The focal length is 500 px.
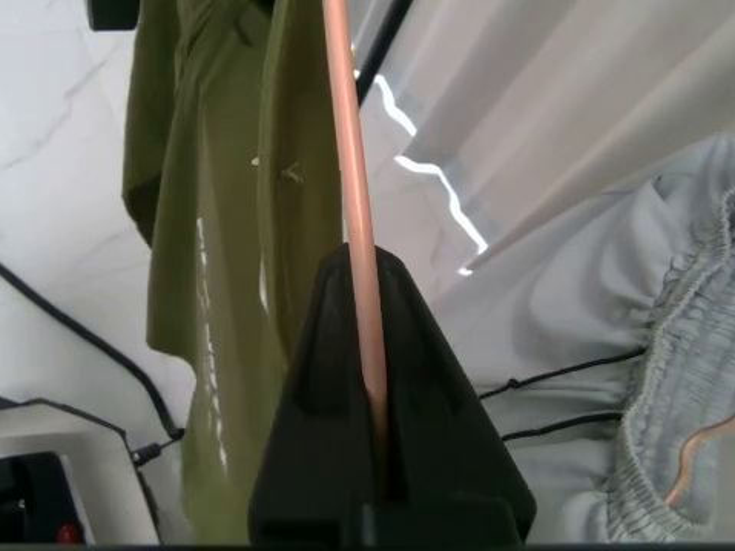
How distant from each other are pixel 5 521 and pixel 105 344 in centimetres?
45.1

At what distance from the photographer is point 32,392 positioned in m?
1.002

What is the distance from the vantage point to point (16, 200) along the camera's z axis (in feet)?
3.794

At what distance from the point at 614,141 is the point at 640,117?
64 mm

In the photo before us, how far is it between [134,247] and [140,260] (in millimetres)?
40

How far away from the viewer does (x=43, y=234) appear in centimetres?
114.7

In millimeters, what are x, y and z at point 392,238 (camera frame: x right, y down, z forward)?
(72, -112, 1515)

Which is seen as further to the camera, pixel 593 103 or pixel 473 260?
pixel 473 260

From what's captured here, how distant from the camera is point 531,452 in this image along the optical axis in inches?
15.84

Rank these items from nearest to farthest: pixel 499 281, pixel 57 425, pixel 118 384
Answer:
pixel 499 281 < pixel 57 425 < pixel 118 384

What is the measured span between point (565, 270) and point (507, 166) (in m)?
0.977

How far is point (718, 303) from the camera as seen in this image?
37.3 centimetres

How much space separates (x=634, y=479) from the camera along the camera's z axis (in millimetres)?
325

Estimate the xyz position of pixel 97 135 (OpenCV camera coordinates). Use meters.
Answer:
(-0.752, -0.391, 1.310)

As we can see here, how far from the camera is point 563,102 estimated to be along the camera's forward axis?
1.209 metres

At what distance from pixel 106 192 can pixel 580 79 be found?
1193 millimetres

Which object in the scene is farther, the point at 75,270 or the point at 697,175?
the point at 75,270

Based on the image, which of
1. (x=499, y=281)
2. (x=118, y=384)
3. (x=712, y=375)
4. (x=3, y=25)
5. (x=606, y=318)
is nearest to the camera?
(x=712, y=375)

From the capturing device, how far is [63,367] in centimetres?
104.5

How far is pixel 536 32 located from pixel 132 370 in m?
1.234

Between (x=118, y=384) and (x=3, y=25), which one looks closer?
(x=118, y=384)

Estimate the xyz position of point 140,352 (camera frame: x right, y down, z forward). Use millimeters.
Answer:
(-531, 180, 1114)

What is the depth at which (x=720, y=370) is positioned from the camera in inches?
14.06
